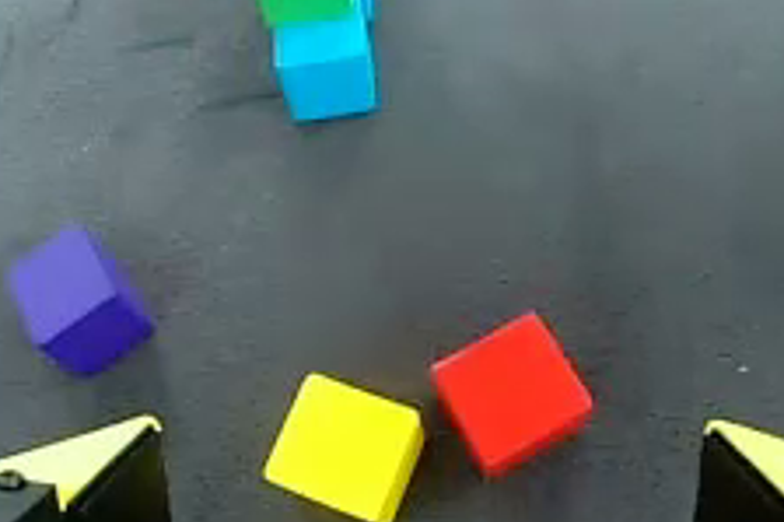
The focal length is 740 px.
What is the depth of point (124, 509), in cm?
8.7
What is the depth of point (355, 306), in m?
0.221
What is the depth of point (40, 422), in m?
0.204
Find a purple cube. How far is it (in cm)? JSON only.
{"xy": [78, 303], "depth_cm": 19.6}
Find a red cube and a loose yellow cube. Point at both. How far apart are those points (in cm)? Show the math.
Red cube: at (509, 390), depth ≈ 17.8 cm
Loose yellow cube: at (344, 446), depth ≈ 17.2 cm
Difference across the image ≈ 4.3 cm
Depth difference = 17.8 - 17.2 = 0.6 cm
Total distance = √(difference across the image² + depth difference²) = √(4.3² + 0.6²) = 4.3 cm
